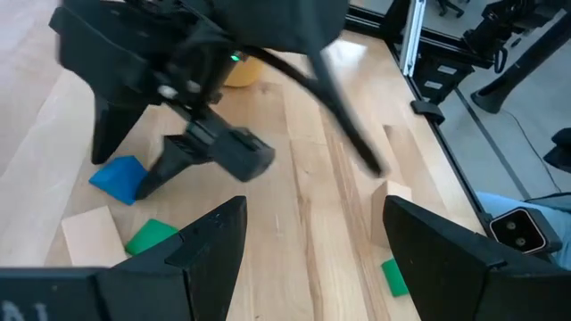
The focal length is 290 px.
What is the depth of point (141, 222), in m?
0.22
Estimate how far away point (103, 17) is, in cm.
14.4
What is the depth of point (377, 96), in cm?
43.4
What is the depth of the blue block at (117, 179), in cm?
22.4
